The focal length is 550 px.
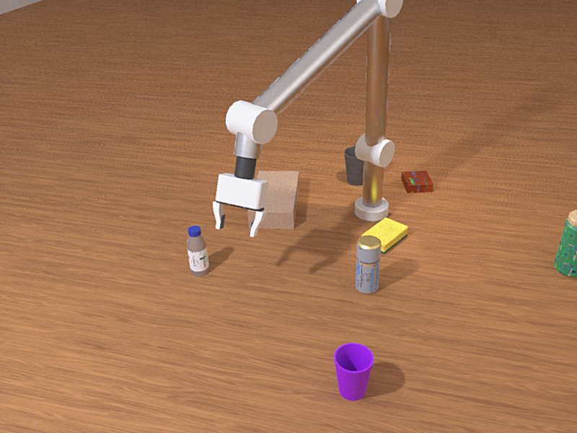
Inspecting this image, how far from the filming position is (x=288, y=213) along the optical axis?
1490mm

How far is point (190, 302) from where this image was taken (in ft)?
4.191

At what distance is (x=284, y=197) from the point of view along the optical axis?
1.556 metres

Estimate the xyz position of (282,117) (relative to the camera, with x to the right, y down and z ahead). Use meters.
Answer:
(-0.024, -0.388, 2.185)

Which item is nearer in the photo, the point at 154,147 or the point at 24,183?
the point at 24,183

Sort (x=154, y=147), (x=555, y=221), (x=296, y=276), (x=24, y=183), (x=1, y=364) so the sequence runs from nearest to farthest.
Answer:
1. (x=1, y=364)
2. (x=296, y=276)
3. (x=555, y=221)
4. (x=24, y=183)
5. (x=154, y=147)

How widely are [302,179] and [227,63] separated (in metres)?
1.286

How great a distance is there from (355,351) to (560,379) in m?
0.397

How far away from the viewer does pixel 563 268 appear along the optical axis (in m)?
1.305

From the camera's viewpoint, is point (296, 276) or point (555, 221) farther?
point (555, 221)

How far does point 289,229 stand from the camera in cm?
151.8

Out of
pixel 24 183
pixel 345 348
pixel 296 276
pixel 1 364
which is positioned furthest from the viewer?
pixel 24 183

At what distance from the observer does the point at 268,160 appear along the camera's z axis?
1875 millimetres

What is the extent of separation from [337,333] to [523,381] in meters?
0.369

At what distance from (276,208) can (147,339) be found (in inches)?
19.97

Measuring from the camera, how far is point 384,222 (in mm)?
1479

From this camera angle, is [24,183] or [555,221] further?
[24,183]

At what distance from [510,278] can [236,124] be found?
0.740 metres

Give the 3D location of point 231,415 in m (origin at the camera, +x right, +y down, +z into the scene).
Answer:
(-0.105, 0.362, 1.011)

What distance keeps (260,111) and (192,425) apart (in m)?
0.598

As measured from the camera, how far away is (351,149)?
5.616 ft

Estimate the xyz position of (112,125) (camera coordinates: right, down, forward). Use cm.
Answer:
(-68.8, -35.5, 217.1)

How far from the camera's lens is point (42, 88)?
257.6 cm
